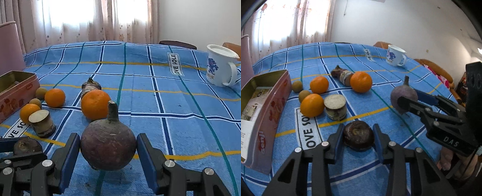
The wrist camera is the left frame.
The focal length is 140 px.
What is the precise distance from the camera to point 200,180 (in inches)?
2.54

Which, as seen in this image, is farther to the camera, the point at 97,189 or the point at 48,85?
the point at 48,85

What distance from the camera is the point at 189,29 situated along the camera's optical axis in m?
1.992

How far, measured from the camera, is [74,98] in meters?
0.261

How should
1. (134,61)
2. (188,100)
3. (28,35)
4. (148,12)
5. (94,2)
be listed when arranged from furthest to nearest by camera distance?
(148,12)
(94,2)
(28,35)
(134,61)
(188,100)

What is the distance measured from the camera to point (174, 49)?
41.8 cm

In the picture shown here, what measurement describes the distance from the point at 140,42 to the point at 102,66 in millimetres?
1841

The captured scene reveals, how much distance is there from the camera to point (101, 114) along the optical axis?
19.6 cm

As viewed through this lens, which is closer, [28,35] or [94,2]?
[28,35]

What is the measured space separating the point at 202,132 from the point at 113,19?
1658mm

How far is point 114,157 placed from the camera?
0.101 meters

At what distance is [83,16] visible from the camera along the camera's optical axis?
1219 millimetres

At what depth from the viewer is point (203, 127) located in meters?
0.183

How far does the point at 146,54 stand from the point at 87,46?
8.26 inches

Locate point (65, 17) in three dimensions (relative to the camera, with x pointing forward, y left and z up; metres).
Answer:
(1.088, 0.503, 0.770)

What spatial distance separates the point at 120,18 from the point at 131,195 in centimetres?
184.6

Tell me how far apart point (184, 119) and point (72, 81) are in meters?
0.262

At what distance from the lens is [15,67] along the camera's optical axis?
42.5 centimetres

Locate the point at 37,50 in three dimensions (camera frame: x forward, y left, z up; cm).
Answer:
(50.6, 35.5, 20.9)

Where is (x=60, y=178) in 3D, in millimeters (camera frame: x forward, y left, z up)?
(65, 33, -46)

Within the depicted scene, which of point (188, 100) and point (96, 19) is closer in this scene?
point (188, 100)

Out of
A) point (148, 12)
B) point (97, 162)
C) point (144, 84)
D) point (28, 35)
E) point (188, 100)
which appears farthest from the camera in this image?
point (148, 12)

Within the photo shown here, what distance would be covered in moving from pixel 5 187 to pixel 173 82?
0.346 metres
